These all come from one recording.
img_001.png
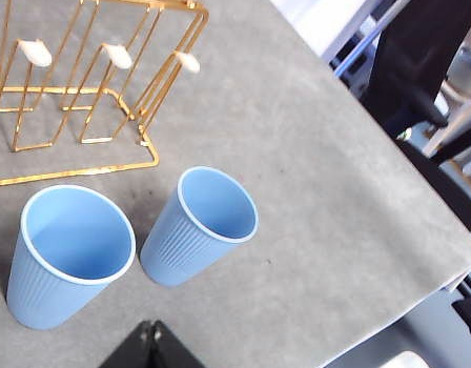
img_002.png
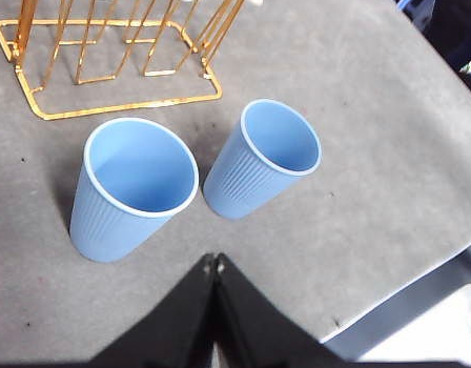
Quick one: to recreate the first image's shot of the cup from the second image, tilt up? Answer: yes
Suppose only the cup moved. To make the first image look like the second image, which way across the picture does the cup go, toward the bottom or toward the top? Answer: toward the top
